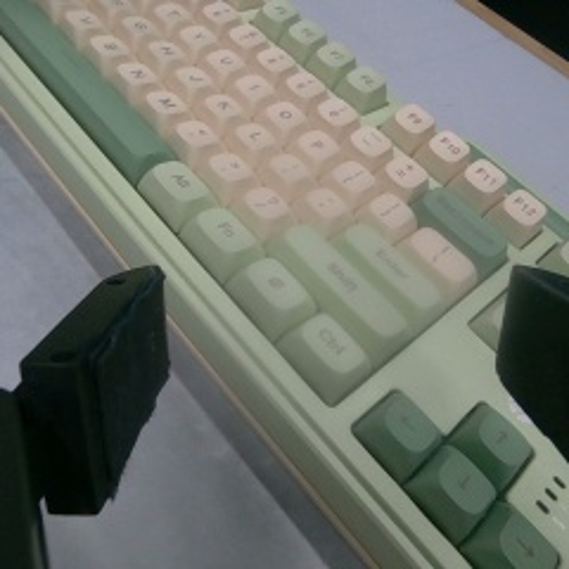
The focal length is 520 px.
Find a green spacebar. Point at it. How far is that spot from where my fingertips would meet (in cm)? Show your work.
Where the fingertips would meet: pixel (333, 314), depth ≈ 11.2 cm
Green spacebar: pixel (114, 124), depth ≈ 17.3 cm
Ahead = object depth − fingertip depth = 17.3 − 11.2 = 6.1 cm
Right of the fingertips ≈ -6.9 cm
Down from the fingertips ≈ -6.0 cm
Distance = √(ahead² + right² + down²) = √(6.1² + (-6.9)² + (-6.0)²) = 11.0 cm
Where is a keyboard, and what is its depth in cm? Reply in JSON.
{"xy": [333, 224], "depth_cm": 17.0}
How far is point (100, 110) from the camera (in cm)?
17.5
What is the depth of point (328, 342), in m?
0.14
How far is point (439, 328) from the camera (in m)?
0.16
